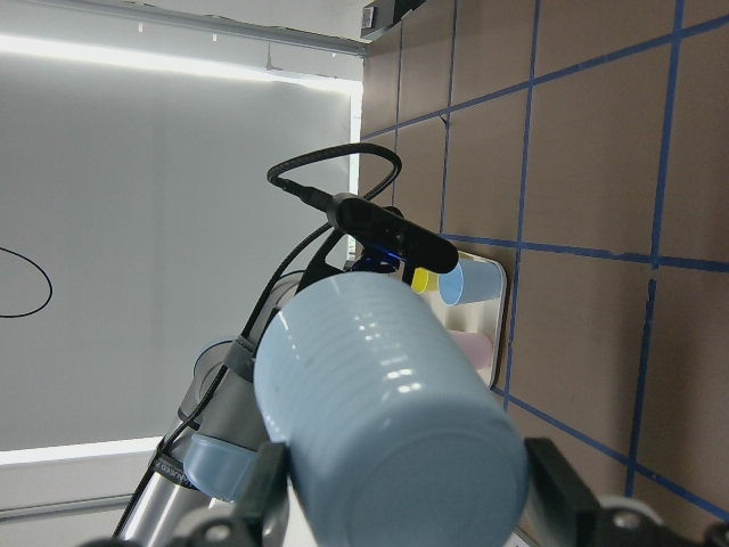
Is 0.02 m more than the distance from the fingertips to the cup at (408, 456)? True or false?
False
